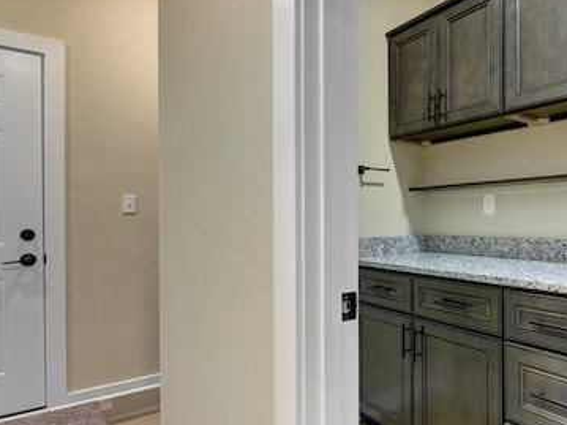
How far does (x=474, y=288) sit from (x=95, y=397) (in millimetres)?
2366

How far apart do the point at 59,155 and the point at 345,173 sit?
2375mm

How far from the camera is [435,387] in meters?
1.76

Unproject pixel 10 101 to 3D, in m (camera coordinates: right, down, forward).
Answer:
(-1.43, -0.59, 2.73)

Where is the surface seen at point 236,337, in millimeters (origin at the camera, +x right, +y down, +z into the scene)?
(-109, 314, 1149)

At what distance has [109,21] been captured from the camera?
2.95 meters

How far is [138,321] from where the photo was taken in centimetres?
301

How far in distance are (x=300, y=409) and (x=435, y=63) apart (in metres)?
1.98

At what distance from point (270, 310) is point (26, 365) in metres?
2.32

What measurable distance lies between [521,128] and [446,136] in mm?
459

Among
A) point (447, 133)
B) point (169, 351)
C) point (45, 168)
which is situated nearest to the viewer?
point (169, 351)

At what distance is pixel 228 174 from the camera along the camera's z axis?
121cm

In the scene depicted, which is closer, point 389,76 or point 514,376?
point 514,376

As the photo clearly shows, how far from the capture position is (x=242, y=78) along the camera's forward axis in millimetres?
1122

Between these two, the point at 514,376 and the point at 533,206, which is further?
the point at 533,206

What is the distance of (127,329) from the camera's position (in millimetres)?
2981

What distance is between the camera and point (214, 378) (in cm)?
131

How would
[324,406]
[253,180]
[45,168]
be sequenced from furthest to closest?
1. [45,168]
2. [253,180]
3. [324,406]

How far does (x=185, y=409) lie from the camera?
1570mm

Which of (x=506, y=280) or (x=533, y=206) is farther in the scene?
(x=533, y=206)

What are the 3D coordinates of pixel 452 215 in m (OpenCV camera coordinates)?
(1.01, 0.02, 2.49)

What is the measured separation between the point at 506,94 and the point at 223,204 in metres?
1.40

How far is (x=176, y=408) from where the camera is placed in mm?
1681
